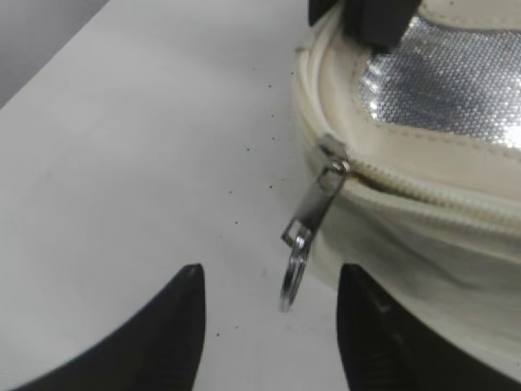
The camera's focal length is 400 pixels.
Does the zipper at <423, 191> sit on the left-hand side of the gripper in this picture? No.
